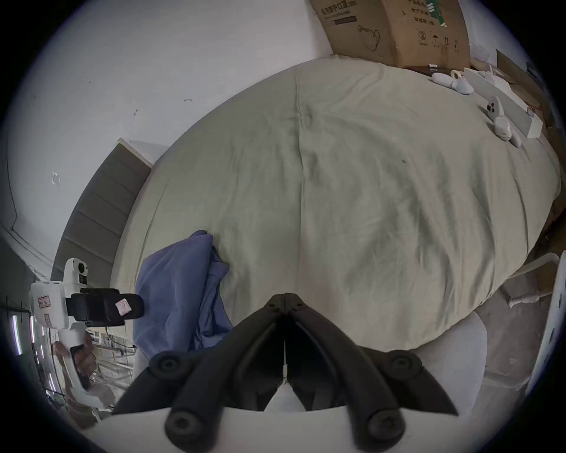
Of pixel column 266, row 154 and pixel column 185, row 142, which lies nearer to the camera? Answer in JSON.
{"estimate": "pixel column 266, row 154"}
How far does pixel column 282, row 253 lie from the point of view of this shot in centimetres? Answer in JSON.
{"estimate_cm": 18.3}
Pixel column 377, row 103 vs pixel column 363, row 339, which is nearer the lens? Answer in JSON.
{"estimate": "pixel column 363, row 339"}
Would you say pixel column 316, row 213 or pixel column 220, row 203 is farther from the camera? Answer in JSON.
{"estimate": "pixel column 220, row 203"}
